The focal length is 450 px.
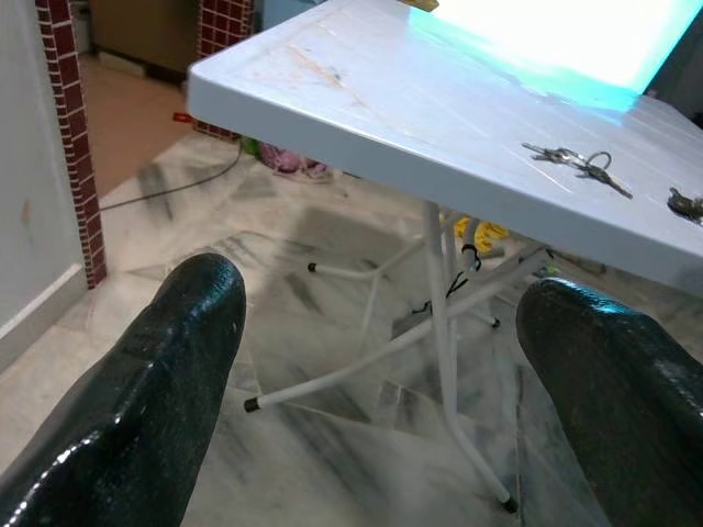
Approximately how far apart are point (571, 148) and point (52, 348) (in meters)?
1.014

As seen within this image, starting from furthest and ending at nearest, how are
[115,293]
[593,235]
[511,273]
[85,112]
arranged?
[115,293]
[85,112]
[511,273]
[593,235]

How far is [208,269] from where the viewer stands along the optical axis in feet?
0.303

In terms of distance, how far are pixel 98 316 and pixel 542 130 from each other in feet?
3.185

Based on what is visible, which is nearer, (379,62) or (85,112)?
(379,62)

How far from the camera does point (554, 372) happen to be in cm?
9.1

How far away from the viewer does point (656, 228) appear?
0.386 metres

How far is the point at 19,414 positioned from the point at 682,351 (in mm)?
1037

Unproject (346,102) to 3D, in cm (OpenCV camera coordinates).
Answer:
(-0.8, -15.8, 43.0)

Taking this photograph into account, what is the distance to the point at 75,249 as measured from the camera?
0.969 m

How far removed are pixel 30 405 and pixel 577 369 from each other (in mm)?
1023

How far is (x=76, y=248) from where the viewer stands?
97.3 cm

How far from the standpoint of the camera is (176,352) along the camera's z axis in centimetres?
6.7

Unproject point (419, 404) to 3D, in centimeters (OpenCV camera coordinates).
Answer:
(15.1, 32.6, 104.9)

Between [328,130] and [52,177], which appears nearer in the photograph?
[328,130]

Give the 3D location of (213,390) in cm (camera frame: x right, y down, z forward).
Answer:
(-2.6, 2.3, 8.3)

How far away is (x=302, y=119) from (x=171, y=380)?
0.355m

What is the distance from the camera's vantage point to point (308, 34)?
22.41 inches

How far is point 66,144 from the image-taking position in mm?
836

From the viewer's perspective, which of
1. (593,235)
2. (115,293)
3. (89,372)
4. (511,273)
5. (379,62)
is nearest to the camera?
(89,372)

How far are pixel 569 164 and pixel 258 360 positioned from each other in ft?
2.601

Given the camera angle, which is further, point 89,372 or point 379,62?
point 379,62

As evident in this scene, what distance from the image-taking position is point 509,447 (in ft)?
3.384
